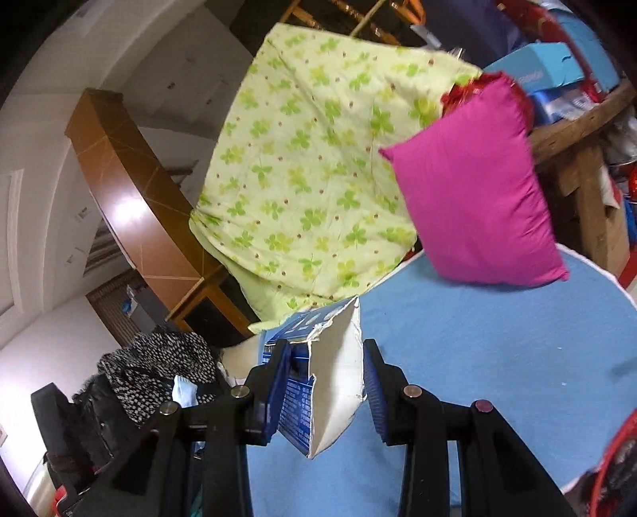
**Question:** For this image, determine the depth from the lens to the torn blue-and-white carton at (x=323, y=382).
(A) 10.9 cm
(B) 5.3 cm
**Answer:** (A)

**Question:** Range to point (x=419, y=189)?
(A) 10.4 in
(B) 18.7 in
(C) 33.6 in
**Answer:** (B)

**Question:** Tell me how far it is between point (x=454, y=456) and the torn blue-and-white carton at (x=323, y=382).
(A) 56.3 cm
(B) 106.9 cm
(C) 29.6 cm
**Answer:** (C)

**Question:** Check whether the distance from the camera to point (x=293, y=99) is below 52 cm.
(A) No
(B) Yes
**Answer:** (A)

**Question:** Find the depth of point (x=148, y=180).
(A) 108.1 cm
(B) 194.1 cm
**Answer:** (A)

